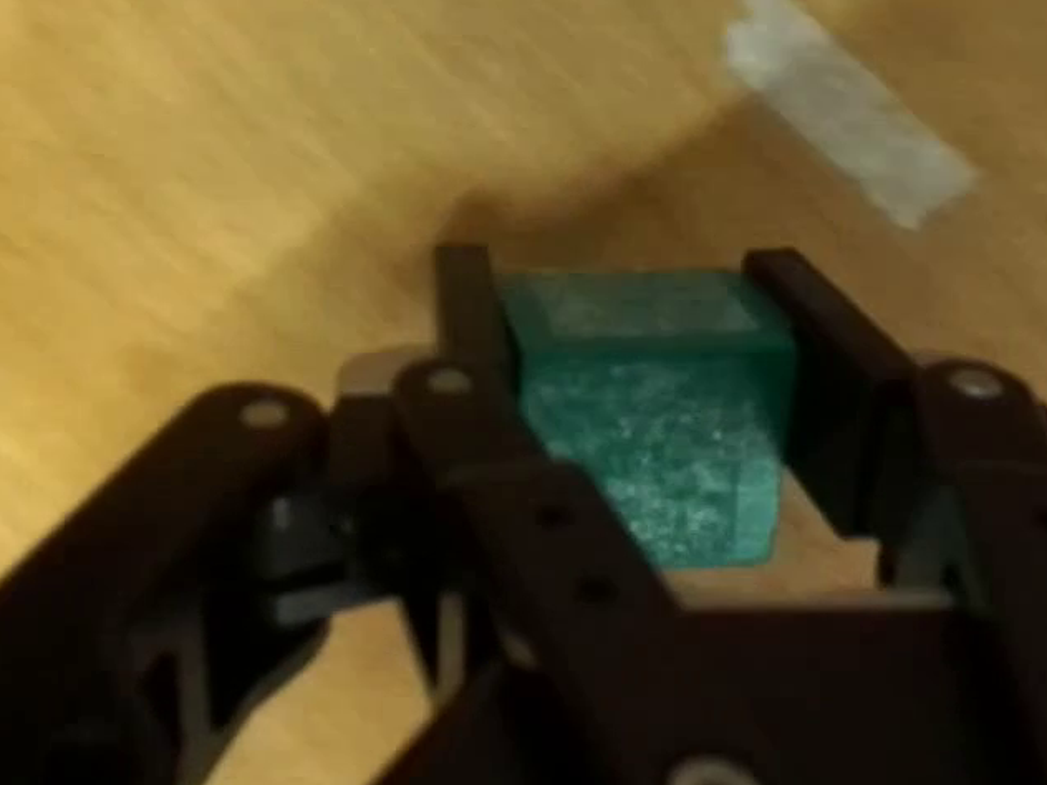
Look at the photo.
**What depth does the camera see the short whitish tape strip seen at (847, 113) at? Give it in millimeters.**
Somewhere near 176 millimeters.

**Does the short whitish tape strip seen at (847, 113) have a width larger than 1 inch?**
no

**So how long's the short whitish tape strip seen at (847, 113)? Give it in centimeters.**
4.1 centimeters.

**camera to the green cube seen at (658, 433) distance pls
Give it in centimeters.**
14.6 centimeters, roughly.

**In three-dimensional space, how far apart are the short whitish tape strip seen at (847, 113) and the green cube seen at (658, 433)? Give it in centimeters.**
It comes to 6.1 centimeters.

